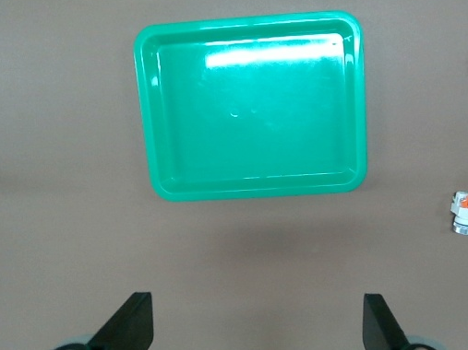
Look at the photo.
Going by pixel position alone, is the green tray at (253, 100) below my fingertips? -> No.
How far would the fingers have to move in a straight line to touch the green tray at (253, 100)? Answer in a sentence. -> Distance from the claw tips to the green tray is estimated at 42.4 centimeters.
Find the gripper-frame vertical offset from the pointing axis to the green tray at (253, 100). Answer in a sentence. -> The up/down move of the end effector in its own frame that lines it up with the green tray at (253, 100) is 13.0 centimeters up.
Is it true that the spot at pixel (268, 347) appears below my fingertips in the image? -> Yes.
